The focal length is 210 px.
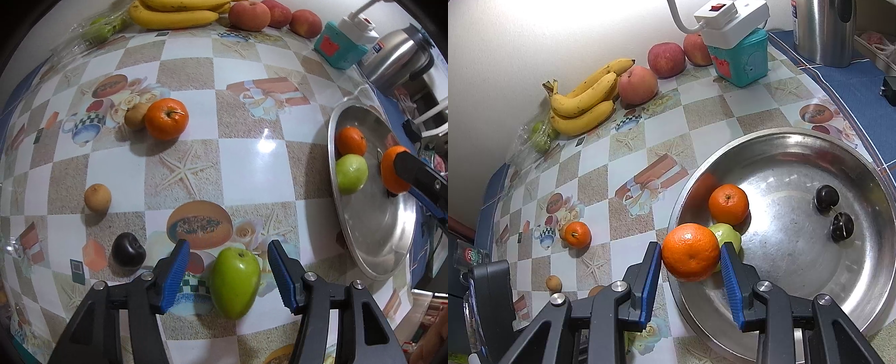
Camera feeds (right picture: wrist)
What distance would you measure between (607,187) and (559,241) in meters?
0.125

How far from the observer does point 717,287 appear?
0.585 ft

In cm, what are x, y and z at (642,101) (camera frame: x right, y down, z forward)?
(-5.5, -14.5, 35.1)

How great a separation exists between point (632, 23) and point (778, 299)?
50.1cm

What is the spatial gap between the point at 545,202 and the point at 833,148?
46.2cm

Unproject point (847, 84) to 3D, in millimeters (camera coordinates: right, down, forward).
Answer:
(288, -173, 222)

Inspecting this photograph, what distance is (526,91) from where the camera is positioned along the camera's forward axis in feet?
1.387

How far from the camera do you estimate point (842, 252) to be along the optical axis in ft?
0.468

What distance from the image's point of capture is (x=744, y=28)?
0.674ft

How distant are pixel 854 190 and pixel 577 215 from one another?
14.63 inches

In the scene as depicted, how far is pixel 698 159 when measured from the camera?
0.838 ft

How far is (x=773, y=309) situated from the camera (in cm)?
5.8

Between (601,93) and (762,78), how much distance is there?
0.939 ft

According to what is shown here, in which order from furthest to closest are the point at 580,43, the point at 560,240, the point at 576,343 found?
the point at 580,43
the point at 560,240
the point at 576,343

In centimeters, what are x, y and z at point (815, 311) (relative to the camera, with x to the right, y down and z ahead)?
(5.5, 5.0, 5.3)

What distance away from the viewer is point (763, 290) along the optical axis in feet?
0.227

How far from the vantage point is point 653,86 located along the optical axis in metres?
0.338

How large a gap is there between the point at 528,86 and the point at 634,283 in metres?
0.587

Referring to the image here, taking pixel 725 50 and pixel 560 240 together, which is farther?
pixel 560 240

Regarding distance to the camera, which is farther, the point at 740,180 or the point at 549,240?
the point at 549,240

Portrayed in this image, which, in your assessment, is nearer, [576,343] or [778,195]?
[576,343]

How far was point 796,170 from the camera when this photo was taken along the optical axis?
19.9 centimetres

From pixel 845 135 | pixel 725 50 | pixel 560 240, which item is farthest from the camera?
pixel 560 240
